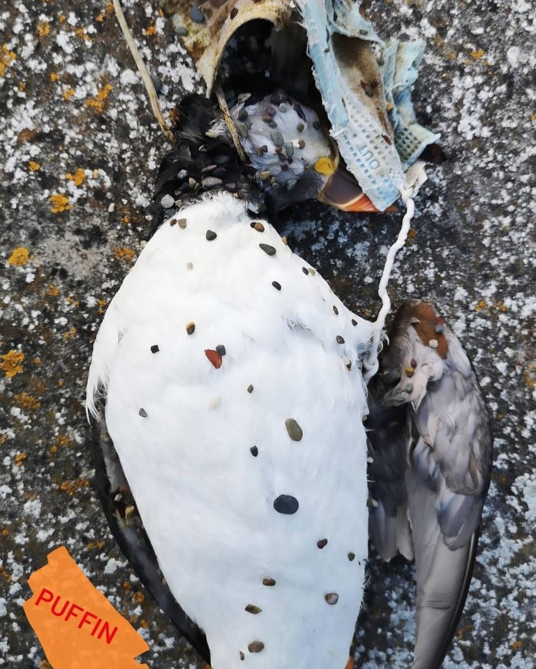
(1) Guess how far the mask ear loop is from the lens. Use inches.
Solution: Roughly 11.9 inches.
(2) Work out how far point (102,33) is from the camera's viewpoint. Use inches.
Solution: Roughly 13.5 inches.
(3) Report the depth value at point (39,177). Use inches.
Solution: Roughly 13.4 inches.
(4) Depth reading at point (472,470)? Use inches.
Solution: Roughly 11.1 inches.
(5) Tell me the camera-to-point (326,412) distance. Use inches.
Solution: Roughly 10.6 inches.
